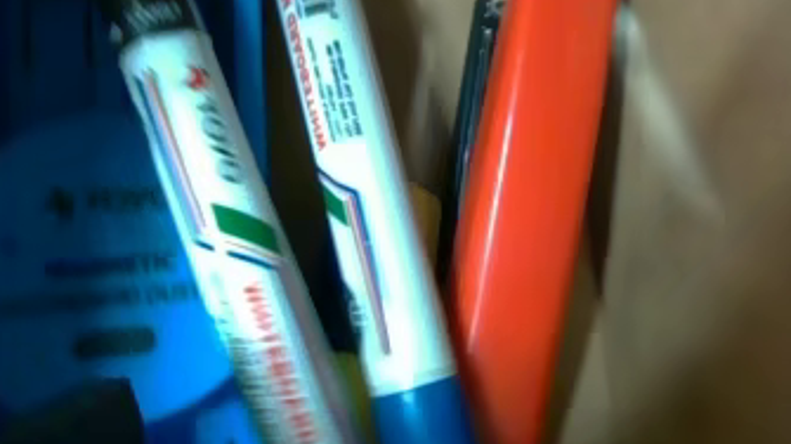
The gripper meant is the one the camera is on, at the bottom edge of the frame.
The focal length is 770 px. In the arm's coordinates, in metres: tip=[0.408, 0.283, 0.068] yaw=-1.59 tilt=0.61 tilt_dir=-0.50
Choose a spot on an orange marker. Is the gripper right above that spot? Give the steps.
Orange marker: pixel (541, 105)
Going straight down, the gripper lands at: (429, 380)
Error right in the image ≈ 0.020 m
Error up in the image ≈ 0.047 m
Image right, in the arm's axes = (cos(yaw), sin(yaw)) = (cos(-1.59), sin(-1.59)) = (-0.019, -1.000)
Image up, in the arm's axes = (-sin(yaw), cos(yaw)) = (1.000, -0.019)
Move = error right × image right + error up × image up = 0.020 × (-0.019, -1.000) + 0.047 × (1.000, -0.019) = (0.047, -0.021) m
New position = tip + move = (0.408, 0.283) + (0.047, -0.021) = (0.455, 0.262) m
Distance to move = √(0.047² + (-0.021)²) = 0.051 m
Lined up (within 0.02 m)? 0.051 ≥ 0.02, so no
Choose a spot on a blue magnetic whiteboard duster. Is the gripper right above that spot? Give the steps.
Blue magnetic whiteboard duster: pixel (69, 282)
Going straight down, the gripper lands at: (429, 380)
Error right in the image ≈ -0.058 m
Error up in the image ≈ 0.016 m
Image right, in the arm's axes = (cos(yaw), sin(yaw)) = (cos(-1.59), sin(-1.59)) = (-0.019, -1.000)
Image up, in the arm's axes = (-sin(yaw), cos(yaw)) = (1.000, -0.019)
Move = error right × image right + error up × image up = -0.058 × (-0.019, -1.000) + 0.016 × (1.000, -0.019) = (0.017, 0.058) m
New position = tip + move = (0.408, 0.283) + (0.017, 0.058) = (0.425, 0.341) m
Distance to move = √(0.017² + 0.058²) = 0.060 m
Lined up (within 0.02 m)? 0.060 ≥ 0.02, so no
